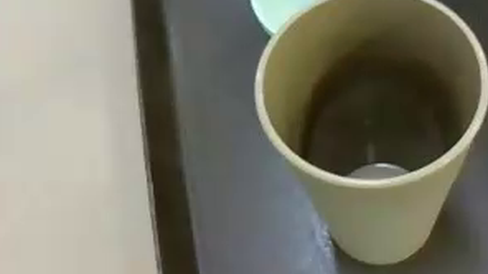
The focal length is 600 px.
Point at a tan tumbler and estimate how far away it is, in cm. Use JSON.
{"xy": [375, 80], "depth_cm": 28.3}
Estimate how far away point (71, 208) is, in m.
0.407
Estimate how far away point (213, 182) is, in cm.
39.1
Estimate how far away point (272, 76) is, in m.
0.233
